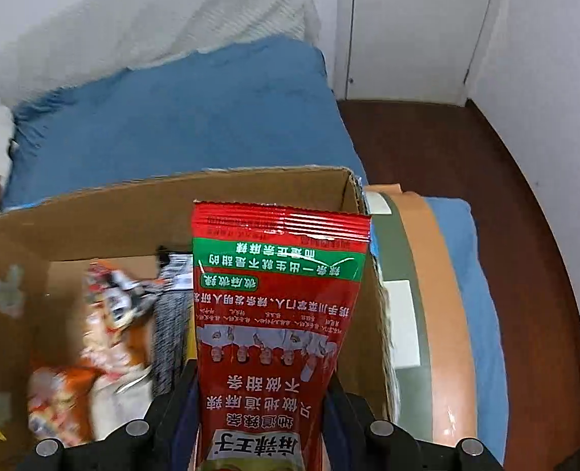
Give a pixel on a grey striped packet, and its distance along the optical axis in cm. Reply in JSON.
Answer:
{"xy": [172, 329], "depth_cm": 21.6}

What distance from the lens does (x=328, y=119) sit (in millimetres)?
887

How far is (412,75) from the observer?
59.46 inches

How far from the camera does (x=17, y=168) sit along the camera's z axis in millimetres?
850

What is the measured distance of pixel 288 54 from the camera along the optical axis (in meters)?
1.060

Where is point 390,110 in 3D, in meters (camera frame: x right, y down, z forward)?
(0.571, -0.718, 1.610)

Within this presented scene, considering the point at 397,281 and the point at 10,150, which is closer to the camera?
the point at 397,281

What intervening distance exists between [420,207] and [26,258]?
41.5 centimetres

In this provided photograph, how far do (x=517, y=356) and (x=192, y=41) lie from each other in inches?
73.19

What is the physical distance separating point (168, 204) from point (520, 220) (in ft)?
5.409

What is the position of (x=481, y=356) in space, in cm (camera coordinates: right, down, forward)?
(17.3, 9.7, 22.5)

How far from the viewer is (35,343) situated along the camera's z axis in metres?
0.237

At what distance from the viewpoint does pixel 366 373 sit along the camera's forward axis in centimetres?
15.8

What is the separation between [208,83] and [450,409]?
43.61 inches

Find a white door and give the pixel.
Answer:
(408,20)

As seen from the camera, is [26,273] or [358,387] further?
[26,273]

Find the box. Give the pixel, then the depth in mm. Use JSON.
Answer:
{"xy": [169, 197], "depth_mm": 203}

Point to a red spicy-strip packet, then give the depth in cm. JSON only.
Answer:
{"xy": [276, 349], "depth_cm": 8.5}

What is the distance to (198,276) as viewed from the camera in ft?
0.268

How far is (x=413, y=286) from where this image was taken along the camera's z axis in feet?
0.838

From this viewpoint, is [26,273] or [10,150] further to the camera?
[10,150]
